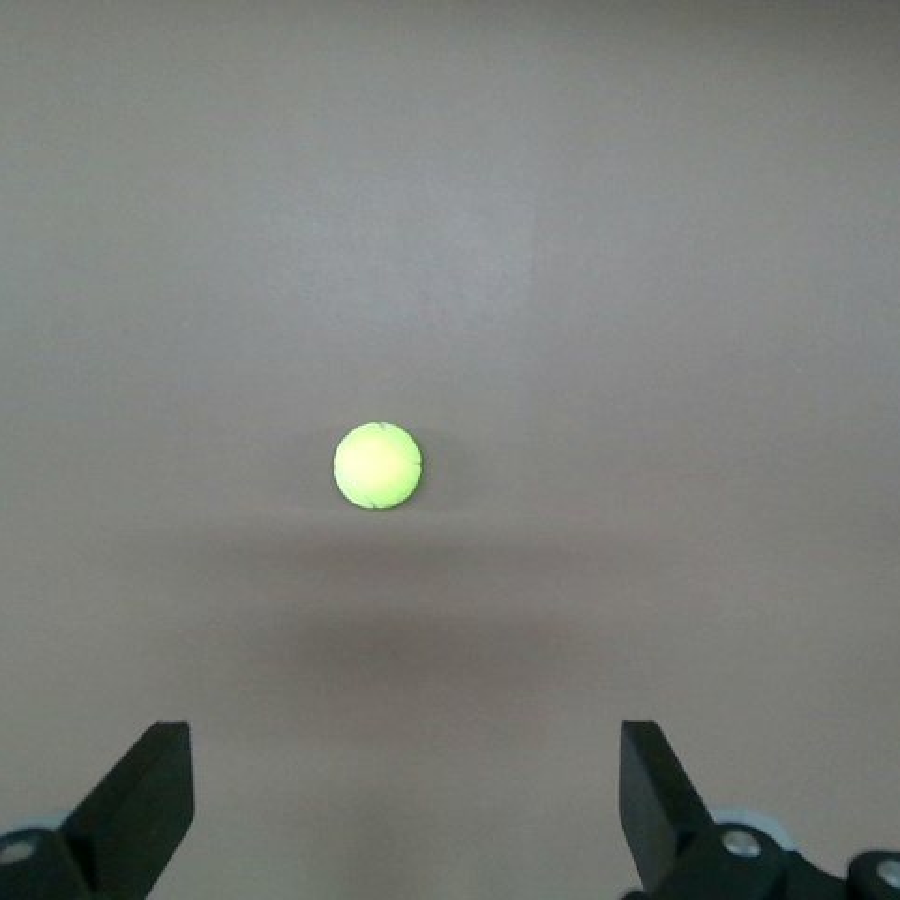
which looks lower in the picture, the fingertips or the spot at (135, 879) the spot at (135, 879)
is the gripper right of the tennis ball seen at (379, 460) yes
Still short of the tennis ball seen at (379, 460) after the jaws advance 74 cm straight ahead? no
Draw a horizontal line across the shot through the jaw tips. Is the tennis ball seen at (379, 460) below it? no
